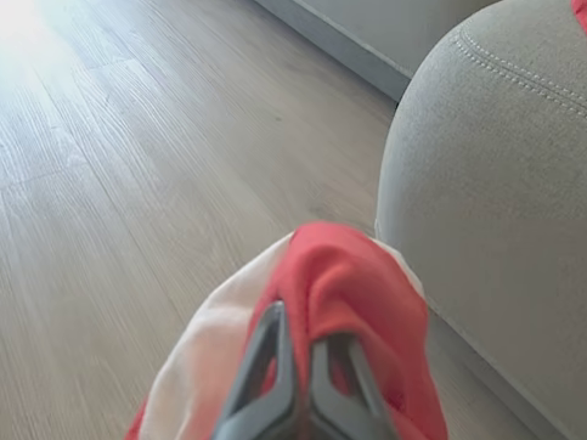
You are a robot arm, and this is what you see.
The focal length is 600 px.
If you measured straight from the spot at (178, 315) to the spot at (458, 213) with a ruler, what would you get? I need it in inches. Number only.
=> 14.2
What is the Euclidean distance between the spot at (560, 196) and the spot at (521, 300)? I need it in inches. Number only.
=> 3.6
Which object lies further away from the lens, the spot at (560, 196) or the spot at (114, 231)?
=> spot at (114, 231)
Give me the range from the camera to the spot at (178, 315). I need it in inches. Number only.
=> 26.9
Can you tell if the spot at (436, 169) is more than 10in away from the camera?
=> yes
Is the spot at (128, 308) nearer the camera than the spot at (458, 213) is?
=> no
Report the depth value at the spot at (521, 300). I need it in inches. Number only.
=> 17.1
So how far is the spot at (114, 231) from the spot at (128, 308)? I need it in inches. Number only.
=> 5.7
